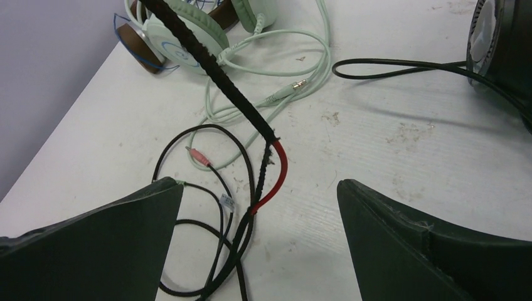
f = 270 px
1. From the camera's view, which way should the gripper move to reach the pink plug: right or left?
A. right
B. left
B
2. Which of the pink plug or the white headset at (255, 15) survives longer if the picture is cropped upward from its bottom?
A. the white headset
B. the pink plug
A
